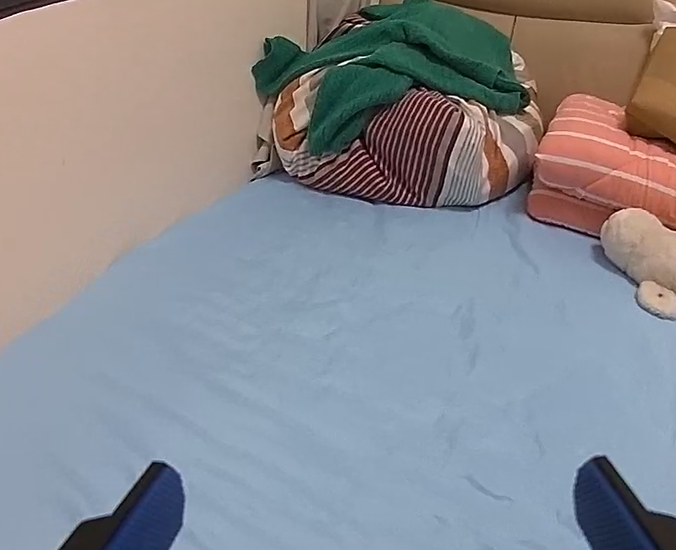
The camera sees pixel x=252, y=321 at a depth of 72 cm.
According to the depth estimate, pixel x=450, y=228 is 93 cm from the camera.
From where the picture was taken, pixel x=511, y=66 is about 108 cm away.
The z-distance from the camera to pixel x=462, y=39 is 102 cm.
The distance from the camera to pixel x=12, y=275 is 71 cm.
